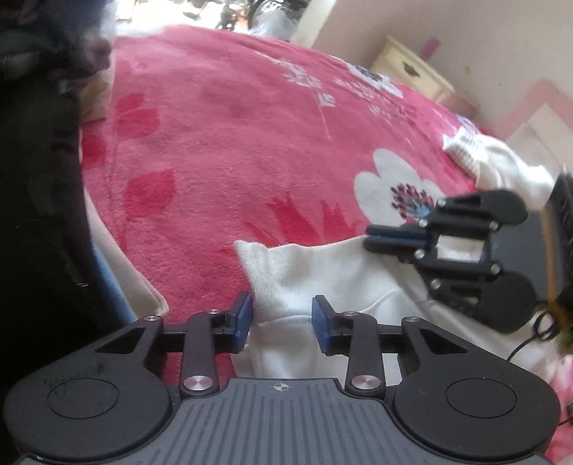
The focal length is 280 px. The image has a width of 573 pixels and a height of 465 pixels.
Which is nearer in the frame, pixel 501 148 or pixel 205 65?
pixel 205 65

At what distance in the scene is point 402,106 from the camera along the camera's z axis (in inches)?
23.48

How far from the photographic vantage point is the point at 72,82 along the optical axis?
0.167m

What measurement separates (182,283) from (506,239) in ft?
0.792

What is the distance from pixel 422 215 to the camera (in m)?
0.350

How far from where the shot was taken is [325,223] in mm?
263

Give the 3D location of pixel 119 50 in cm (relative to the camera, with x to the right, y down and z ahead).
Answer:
(-23.2, -25.5, 28.5)

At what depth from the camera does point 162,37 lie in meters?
0.343

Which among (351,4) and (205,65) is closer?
(205,65)

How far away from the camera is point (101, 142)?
0.207 m

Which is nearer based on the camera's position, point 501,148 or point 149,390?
point 149,390

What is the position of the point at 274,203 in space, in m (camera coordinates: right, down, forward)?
(-0.010, -0.026, 0.252)

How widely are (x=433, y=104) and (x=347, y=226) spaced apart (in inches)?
32.50

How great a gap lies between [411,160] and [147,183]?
1.336ft

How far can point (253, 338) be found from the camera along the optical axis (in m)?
0.151

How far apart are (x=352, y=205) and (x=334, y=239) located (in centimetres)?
5.9

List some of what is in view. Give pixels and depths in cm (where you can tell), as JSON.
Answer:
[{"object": "cream nightstand", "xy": [413, 70], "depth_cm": 124.6}, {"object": "white garment", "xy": [319, 276]}]

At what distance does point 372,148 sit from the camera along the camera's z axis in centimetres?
39.4
